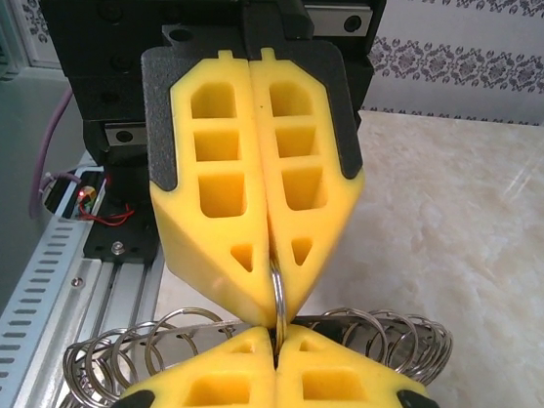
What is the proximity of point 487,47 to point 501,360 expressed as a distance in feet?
1.840

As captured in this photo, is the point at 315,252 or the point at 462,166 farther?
the point at 462,166

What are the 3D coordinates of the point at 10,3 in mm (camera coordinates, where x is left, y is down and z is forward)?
(399, -306, 582)

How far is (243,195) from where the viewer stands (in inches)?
3.57

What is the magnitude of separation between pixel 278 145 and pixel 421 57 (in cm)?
69.4

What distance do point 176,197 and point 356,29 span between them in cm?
8.8

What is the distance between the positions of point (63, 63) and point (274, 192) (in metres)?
0.074

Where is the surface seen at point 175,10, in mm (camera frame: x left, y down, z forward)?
(26, -52, 103)

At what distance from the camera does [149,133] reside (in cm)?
8.8

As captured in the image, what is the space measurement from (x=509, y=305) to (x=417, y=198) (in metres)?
0.171

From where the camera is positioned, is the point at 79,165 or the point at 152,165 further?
the point at 79,165

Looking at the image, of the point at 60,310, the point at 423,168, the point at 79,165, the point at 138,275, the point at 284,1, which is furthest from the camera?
the point at 423,168

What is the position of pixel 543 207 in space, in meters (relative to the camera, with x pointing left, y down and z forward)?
(-0.387, 0.005, 0.538)

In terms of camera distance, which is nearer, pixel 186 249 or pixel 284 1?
pixel 186 249

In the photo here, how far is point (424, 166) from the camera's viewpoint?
57.4cm

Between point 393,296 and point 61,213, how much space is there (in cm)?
37.4

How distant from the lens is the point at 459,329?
14.94 inches

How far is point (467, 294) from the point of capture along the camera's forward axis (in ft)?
1.351

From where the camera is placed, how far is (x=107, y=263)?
1.273 feet

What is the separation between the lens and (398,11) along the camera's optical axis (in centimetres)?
62.9

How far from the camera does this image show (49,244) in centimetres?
39.5

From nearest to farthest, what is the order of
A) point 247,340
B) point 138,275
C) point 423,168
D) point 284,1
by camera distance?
point 247,340 → point 284,1 → point 138,275 → point 423,168

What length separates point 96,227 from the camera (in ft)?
1.351
